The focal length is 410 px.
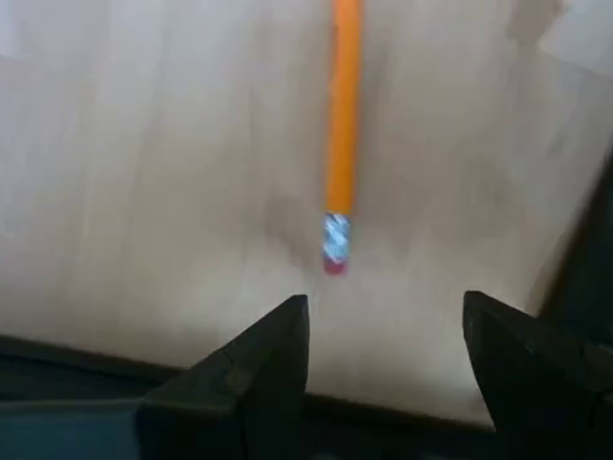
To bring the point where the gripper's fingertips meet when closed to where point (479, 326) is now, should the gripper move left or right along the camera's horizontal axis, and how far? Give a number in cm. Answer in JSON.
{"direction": "right", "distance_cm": 1.9}

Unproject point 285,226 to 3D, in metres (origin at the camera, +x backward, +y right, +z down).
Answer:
(-0.112, -0.005, -0.001)

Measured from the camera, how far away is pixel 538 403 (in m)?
0.068

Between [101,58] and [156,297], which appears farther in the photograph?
[156,297]

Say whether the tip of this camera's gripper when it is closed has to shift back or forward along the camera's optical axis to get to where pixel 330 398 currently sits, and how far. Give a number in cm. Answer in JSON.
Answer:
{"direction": "forward", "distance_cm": 2.4}

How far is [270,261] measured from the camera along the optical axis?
0.115 metres

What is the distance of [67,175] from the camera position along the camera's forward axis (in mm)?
105

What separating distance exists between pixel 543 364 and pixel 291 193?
0.226 ft

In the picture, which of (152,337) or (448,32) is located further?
(152,337)

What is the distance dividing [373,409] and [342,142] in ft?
0.286

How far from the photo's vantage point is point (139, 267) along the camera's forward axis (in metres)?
0.114

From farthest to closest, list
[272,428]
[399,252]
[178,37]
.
[399,252] → [178,37] → [272,428]

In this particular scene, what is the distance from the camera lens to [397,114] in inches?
4.02

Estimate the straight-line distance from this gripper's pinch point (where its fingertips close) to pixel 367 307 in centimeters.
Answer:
1.4

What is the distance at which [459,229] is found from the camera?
0.113m

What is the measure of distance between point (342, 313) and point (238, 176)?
0.050 meters

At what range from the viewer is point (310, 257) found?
0.115m

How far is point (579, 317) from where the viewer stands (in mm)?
122

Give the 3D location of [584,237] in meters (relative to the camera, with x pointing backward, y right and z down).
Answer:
(-0.114, 0.082, 0.002)

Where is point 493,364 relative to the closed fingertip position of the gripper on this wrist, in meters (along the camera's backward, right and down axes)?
(0.023, 0.020, 0.009)

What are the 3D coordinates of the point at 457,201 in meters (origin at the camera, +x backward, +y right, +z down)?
(-0.111, 0.042, -0.008)

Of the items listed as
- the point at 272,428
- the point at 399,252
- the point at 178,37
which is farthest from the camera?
the point at 399,252

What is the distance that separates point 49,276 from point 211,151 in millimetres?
55

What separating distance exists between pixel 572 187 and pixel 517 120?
0.088 ft

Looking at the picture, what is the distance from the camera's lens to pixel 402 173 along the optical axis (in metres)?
0.107

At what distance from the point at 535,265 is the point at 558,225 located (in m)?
0.013

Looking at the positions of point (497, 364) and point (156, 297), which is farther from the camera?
point (156, 297)
